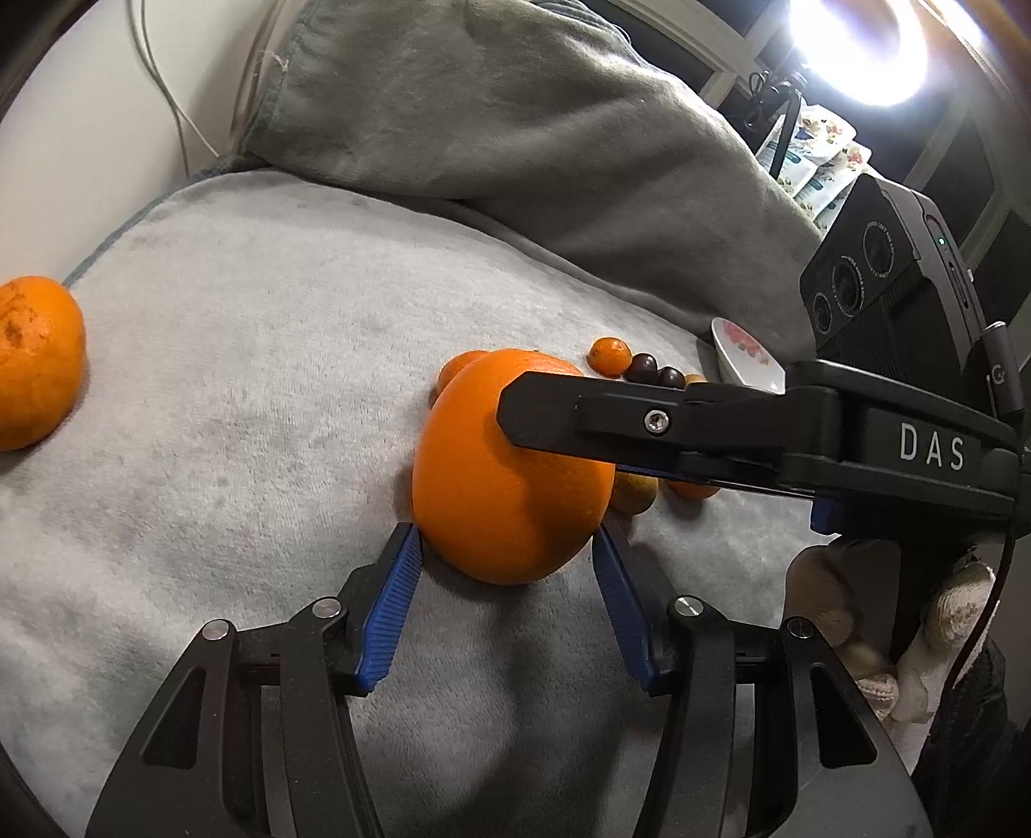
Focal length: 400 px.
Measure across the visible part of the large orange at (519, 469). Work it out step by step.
Actual size ≈ 5.7 cm
Opposite edges: (420, 436), (608, 499)
Apparent size = √((608 - 420)² + (499 - 436)²) = 198 px
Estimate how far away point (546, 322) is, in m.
0.252
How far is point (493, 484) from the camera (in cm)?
10.1
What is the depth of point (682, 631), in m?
0.068
